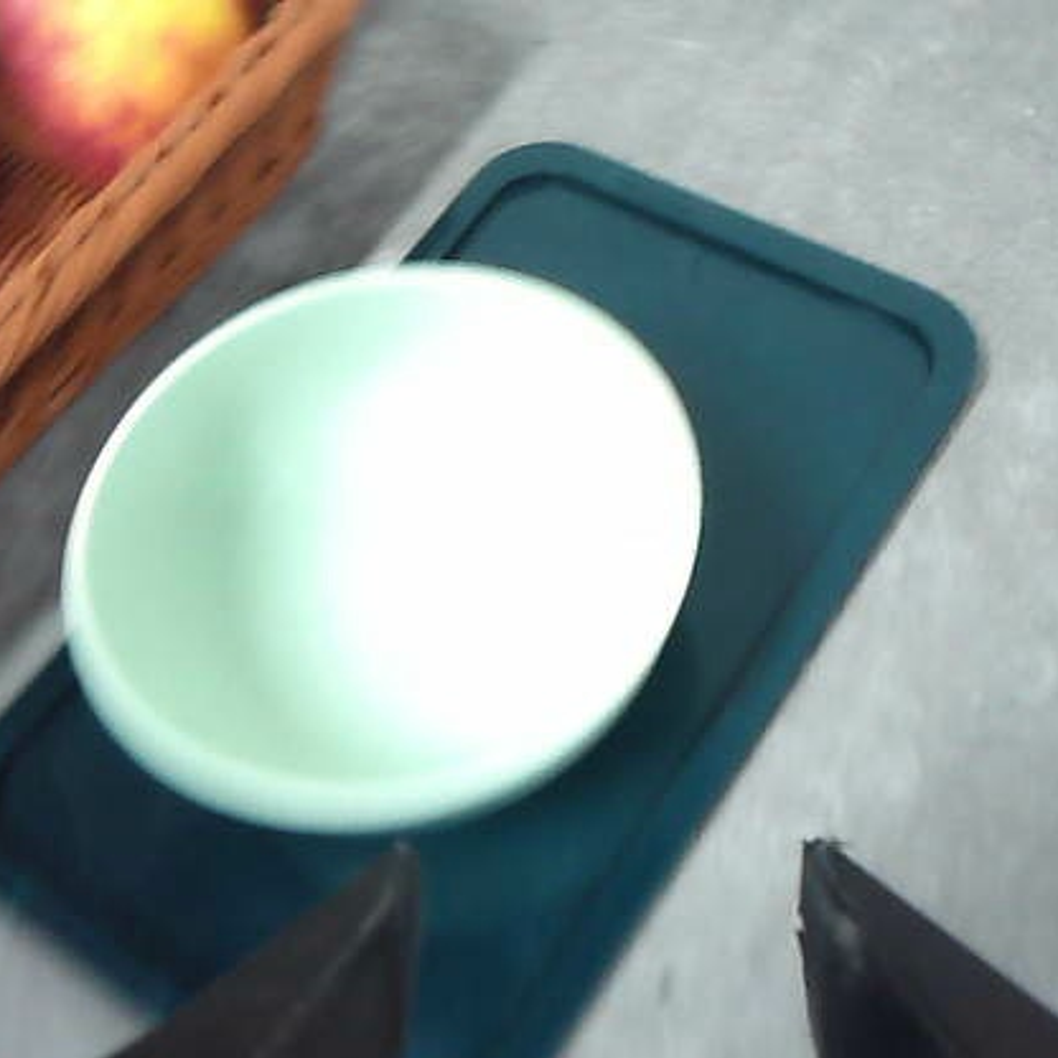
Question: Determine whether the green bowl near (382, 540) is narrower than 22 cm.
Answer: Yes

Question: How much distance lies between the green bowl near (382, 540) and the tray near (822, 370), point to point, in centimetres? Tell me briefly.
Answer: About 12.9 cm, straight-line.

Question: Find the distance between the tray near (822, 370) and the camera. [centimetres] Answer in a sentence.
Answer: Its depth is about 31.9 cm.

